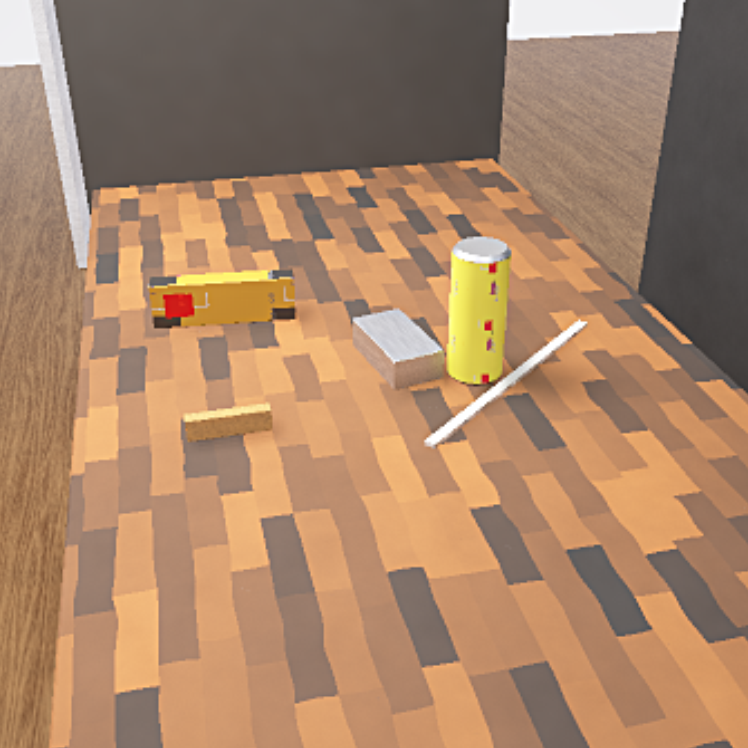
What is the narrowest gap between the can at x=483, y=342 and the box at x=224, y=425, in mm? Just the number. 183
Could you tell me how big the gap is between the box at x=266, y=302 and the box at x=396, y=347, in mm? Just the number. 85
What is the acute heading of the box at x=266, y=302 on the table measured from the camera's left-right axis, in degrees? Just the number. 8
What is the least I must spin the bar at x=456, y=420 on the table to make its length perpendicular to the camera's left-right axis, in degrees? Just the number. 38
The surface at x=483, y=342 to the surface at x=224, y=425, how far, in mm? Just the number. 249
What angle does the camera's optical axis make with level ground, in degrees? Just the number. 31
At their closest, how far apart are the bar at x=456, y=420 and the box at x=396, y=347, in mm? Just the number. 51
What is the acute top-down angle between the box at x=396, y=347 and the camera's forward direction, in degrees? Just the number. 25
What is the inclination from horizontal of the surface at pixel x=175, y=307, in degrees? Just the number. 90
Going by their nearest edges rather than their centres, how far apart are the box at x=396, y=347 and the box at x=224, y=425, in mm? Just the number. 125
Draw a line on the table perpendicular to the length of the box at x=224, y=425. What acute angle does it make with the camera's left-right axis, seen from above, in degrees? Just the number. 76
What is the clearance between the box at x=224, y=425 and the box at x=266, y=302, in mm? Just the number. 198
